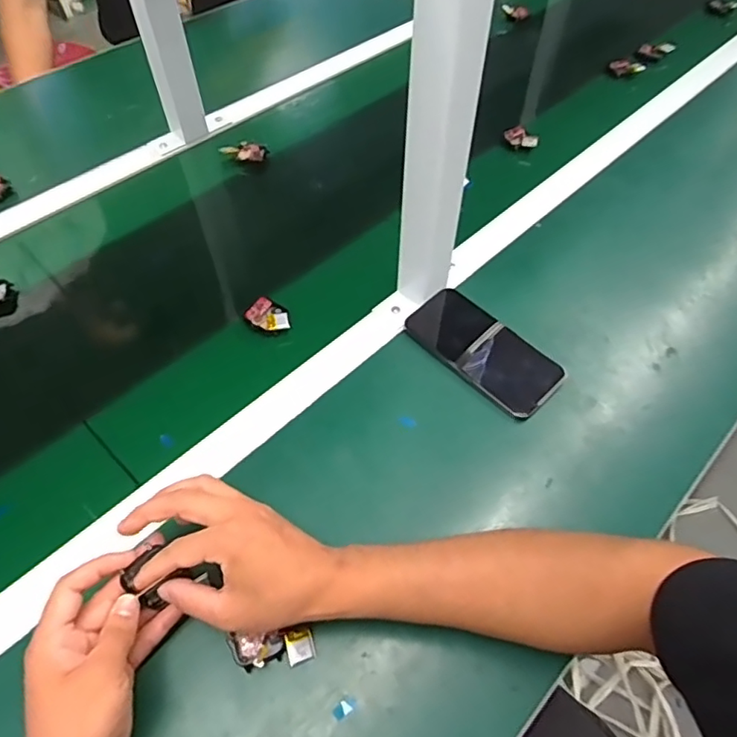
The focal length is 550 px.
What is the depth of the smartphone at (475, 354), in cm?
56.6
